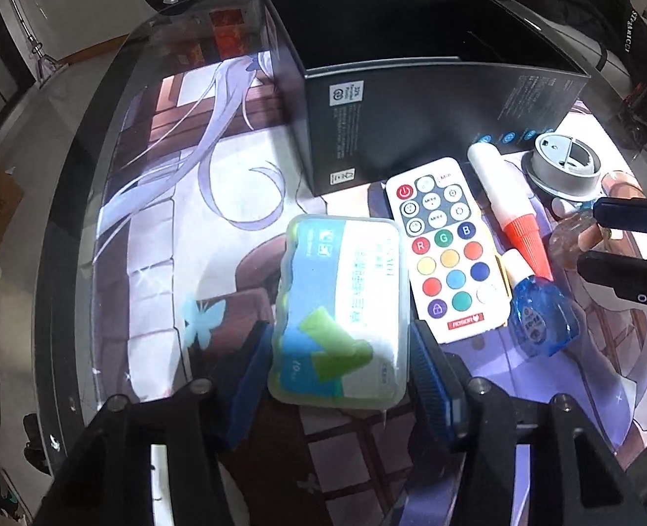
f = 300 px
### Next: pixel (583, 256) or pixel (430, 5), which is closer to the camera?
pixel (583, 256)

### does the camera sit more than 0.4 m from pixel (255, 129)
Nope

### Distance from pixel (430, 5) to pixel (146, 35) in metres?
0.405

### Taking depth into account, what's the distance between pixel (541, 185) and pixel (255, 129) in metres?
0.183

